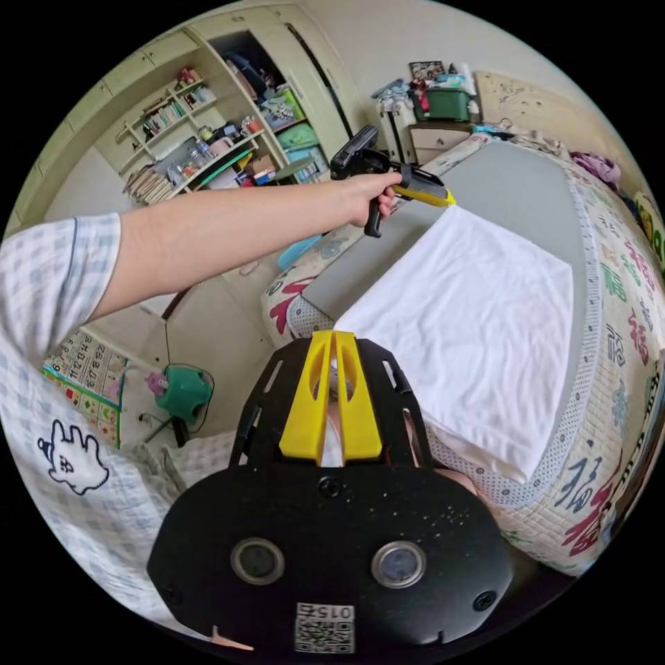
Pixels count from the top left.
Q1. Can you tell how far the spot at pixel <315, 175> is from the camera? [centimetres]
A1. roughly 227.1 centimetres

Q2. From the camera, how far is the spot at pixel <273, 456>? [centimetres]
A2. roughly 5.8 centimetres

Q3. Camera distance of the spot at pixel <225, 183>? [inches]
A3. roughly 70.9 inches

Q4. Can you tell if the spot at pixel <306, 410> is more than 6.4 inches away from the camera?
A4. no

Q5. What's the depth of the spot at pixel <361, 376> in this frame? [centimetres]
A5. roughly 8.7 centimetres

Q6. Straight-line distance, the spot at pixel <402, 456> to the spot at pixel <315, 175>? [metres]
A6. roughly 3.292 metres

